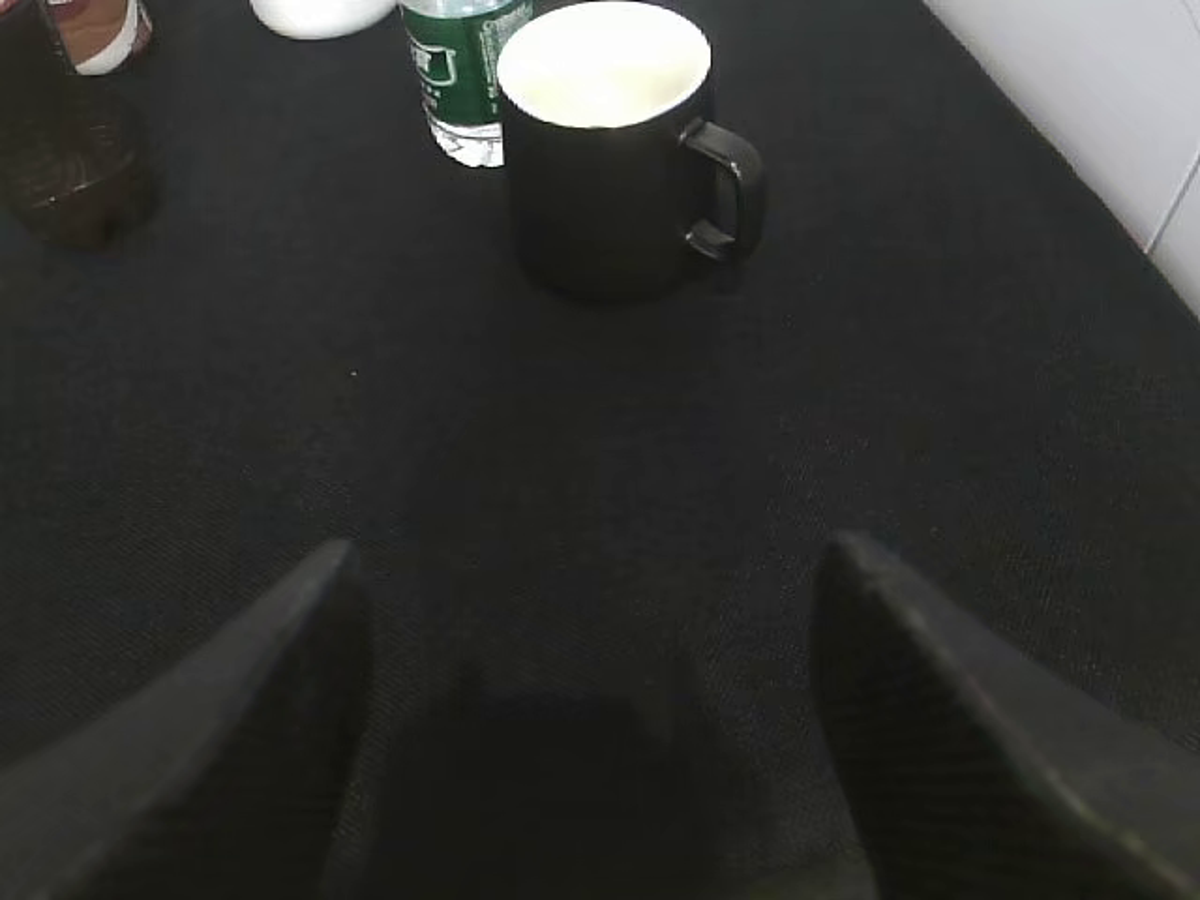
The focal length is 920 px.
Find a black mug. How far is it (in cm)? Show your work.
Position in the image: (610, 156)
Endpoints: (504, 164), (739, 135)
Apparent size = √((739 − 504)² + (164 − 135)²) = 237 px
Real size ≈ 7.3 cm
Depth = focal length × real size / apparent size = 920 × 7.3 / 237 = 28.3 cm
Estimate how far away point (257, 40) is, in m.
0.455
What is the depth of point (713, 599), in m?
0.244
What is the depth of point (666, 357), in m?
0.299
